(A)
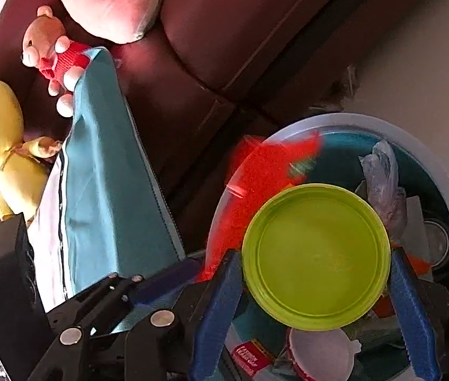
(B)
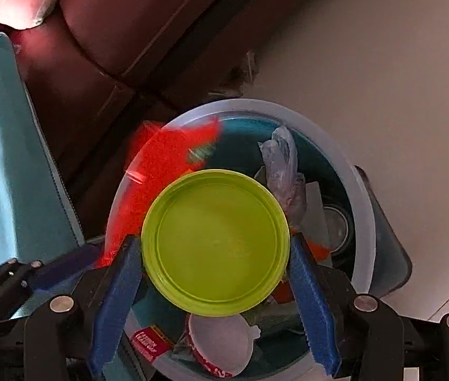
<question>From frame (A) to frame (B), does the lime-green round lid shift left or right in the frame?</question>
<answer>Left.</answer>
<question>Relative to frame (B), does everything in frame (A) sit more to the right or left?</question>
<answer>Right.</answer>
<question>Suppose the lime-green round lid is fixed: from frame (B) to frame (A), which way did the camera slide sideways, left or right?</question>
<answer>Left.</answer>
